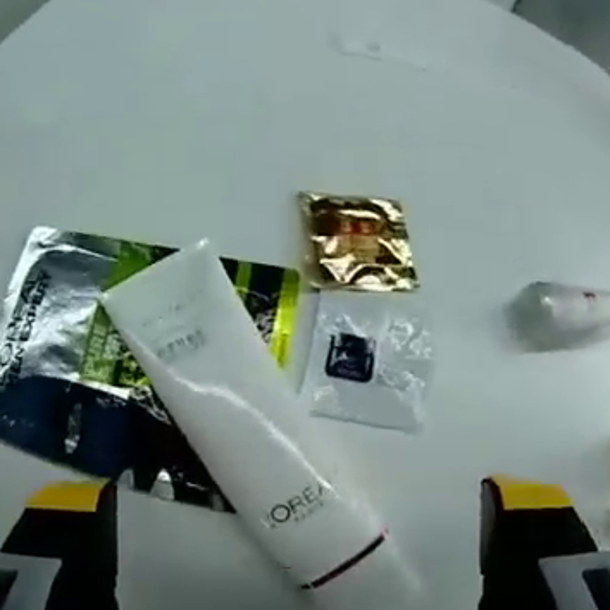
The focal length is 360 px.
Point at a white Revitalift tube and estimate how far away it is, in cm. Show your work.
Pixel: (180, 314)
Edge pixels: (199, 454), (295, 395)
Size in pixels = sqrt((295 - 199)^2 + (454 - 395)^2) = 113 px
True size ≈ 4.7 cm
Distance from the camera = focal length * true size / size in pixels = 360 * 4.7 / 113 = 15.0 cm
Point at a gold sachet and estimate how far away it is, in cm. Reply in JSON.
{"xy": [359, 245], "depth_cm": 20.0}
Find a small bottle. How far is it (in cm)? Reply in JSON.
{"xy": [555, 317], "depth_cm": 18.0}
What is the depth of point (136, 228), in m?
0.18
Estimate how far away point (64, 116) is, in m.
0.21
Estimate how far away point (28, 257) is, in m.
0.17
